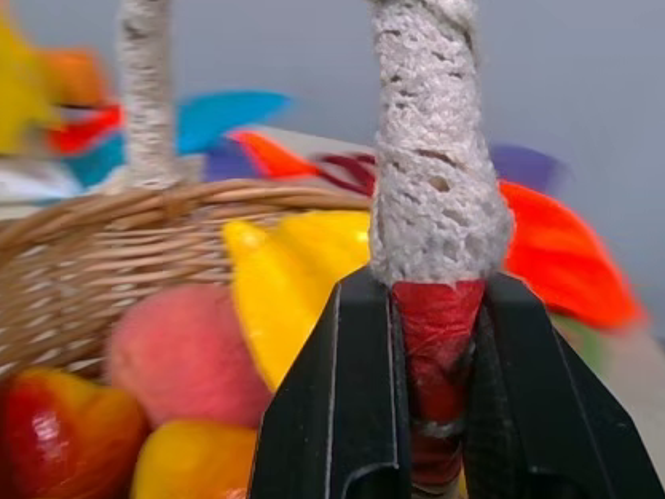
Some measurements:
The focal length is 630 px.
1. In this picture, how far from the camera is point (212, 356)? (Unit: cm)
21.8 centimeters
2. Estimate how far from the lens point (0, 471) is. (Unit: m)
0.186 meters
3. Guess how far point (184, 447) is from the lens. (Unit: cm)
18.5 centimeters
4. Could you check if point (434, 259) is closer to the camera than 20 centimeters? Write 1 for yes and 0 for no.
1
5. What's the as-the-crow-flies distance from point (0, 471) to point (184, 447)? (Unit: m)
0.054 meters
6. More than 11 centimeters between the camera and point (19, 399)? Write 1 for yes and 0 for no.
1
